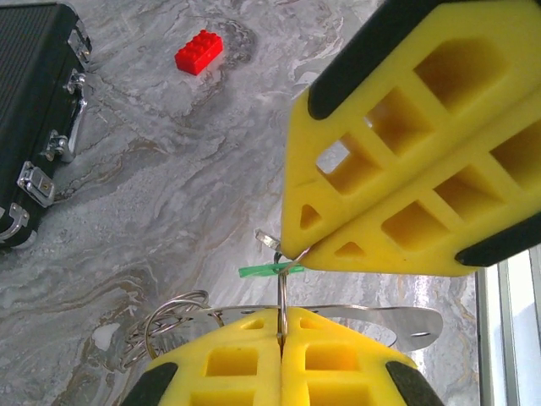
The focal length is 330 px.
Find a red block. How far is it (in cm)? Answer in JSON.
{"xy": [192, 58], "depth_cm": 41.4}
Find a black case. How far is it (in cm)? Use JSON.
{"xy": [46, 46], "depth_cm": 34.4}
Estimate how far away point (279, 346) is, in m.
0.070
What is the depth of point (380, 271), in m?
0.074
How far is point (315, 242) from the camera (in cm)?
7.4
